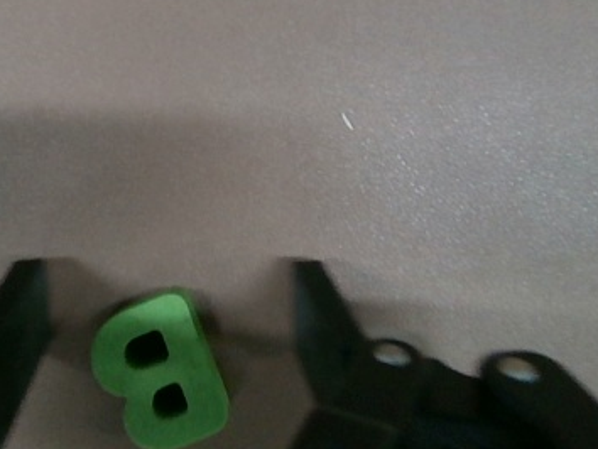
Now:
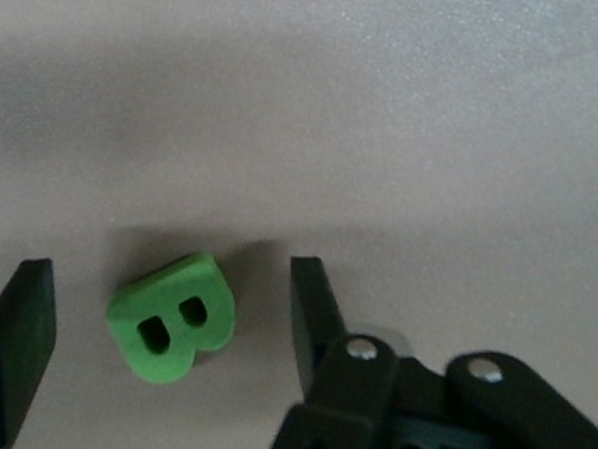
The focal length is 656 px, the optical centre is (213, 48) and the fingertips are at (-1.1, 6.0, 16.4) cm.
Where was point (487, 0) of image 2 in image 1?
[555, 174]
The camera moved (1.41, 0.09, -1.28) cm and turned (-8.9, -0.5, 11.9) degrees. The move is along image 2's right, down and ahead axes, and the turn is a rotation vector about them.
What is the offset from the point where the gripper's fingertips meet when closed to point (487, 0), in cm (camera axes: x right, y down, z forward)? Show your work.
Match in image 1: (555, 174)
Lens distortion: small
Corrected for the turn = (555, 174) rotated by (8.9, 0.5, -11.9) degrees = (567, -1)
Shift in x = 567 - 487 = 80 px
Pixels from centre = 567 - 213 = 354 px
Depth = (focal length * move right - pixels from centre * move ahead) / shift = (656 * 1.41 - 354 * (-1.28)) / 80 = (924.96 - (-453.12)) / 80 = 1378.08 / 80 = 17.2 cm
Right of the camera = (x - centre x) * depth / focal length = (487 - 213) * 17.2 / 656 = 7.2 cm
Down from the camera = (y - centre y) * depth / focal length = (0 - 48) * 17.2 / 656 = -1.3 cm
Offset = (right, down, depth) - fingertips = (7.2, -1.3, 17.2) - (-1.1, 6.0, 16.4) = (8.3, -7.3, 0.8) cm
Would closing now pinch that exact spot? no
